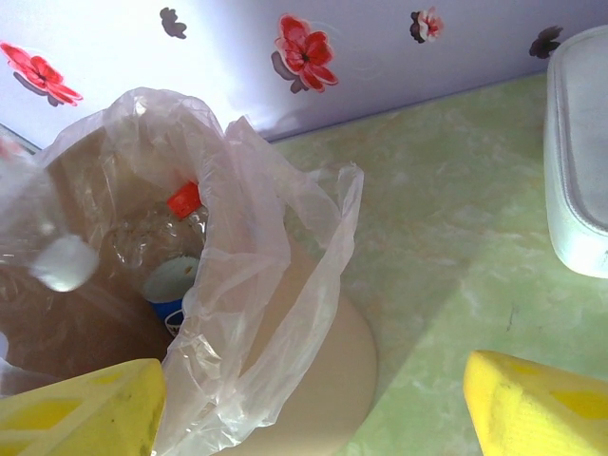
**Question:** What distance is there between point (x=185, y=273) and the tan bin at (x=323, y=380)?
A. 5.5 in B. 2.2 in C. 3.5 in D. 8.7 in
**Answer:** A. 5.5 in

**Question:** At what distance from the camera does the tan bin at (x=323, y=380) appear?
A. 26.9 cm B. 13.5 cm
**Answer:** A. 26.9 cm

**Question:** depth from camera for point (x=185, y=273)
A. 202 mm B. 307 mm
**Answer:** B. 307 mm

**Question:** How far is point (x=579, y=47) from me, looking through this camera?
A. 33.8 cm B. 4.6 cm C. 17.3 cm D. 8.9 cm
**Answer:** A. 33.8 cm

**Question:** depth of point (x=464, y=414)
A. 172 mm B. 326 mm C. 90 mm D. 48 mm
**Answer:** B. 326 mm

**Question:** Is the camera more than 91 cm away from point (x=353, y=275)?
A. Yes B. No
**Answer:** B. No

